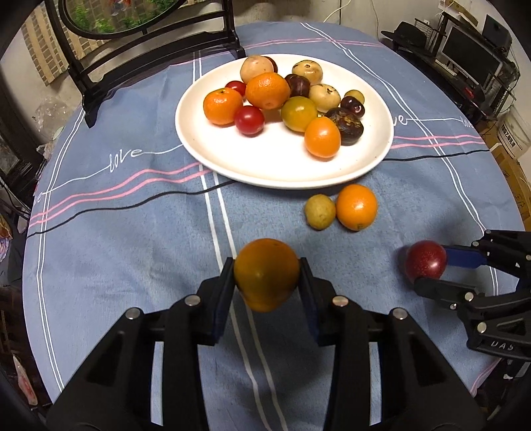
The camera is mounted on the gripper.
Poking the dull orange seen at <267, 273> so it drifts toward the bright orange seen at <357, 208>: left or right side, as the camera sees it?
Left.

Would the dull orange seen at <267, 273> lead if the small yellow-green fruit seen at <320, 211> and the dull orange seen at <267, 273> got reeled in toward the camera together?
Yes.

Which direction would be a mistaken instruction for sliding from the bright orange seen at <357, 208> over to the dull orange seen at <267, 273> in this image, right or left?
Right.

In 'the small yellow-green fruit seen at <320, 211> is ___ the camera than the dull orange seen at <267, 273>', which phrase, closer to or farther from, would make the sentence wrong?
Closer to.

